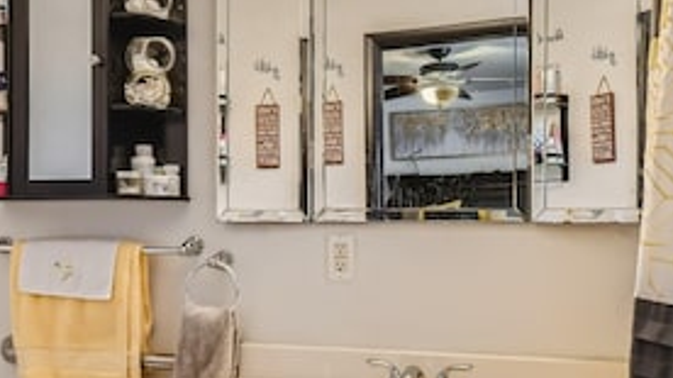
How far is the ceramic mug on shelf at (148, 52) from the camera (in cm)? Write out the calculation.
Opposite edges: (126, 55), (176, 55)
Actual size ≈ 12.6 cm
Size in pixels = 176 - 126 = 50 px
Focal length ≈ 680 px
Depth = focal length × actual size / size in pixels = 680 × 12.6 / 50 = 171.4 cm
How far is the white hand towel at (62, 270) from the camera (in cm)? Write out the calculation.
Opposite edges: (19, 262), (115, 270)
Actual size ≈ 24.7 cm
Size in pixels = √((115 - 19)² + (270 - 262)²) = 96 px
Depth = focal length × actual size / size in pixels = 680 × 24.7 / 96 = 175.0 cm
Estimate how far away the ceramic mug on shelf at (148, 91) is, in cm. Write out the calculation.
Opposite edges: (123, 91), (172, 92)
Actual size ≈ 12.2 cm
Size in pixels = √((172 - 123)² + (92 - 91)²) = 49 px
Depth = focal length × actual size / size in pixels = 680 × 12.2 / 49 = 169.3 cm
